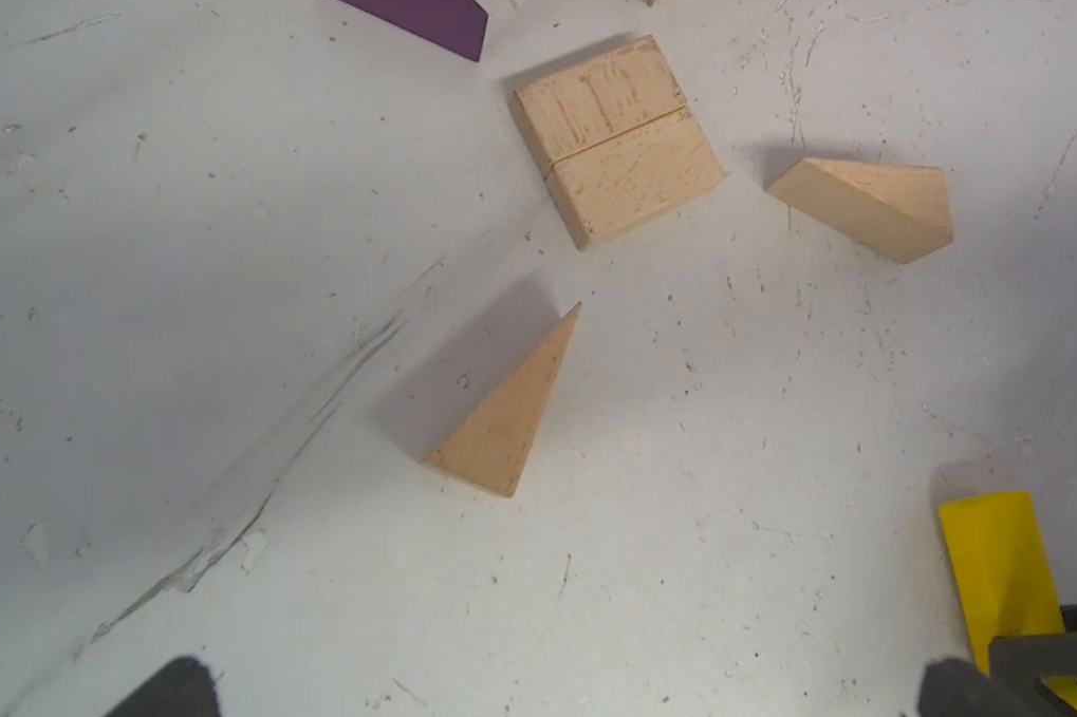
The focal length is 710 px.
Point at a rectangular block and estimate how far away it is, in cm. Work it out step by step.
Location: (616, 185)
Edges: (560, 212), (707, 141)
Size in the image = sqrt((707 - 560)^2 + (212 - 141)^2) = 163 px
Actual size: about 6.0 cm
Depth = focal length * actual size / size in the image = 710 * 6.0 / 163 = 26.1 cm
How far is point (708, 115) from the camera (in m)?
0.28
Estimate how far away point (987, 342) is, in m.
0.28
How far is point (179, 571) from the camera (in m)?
0.20
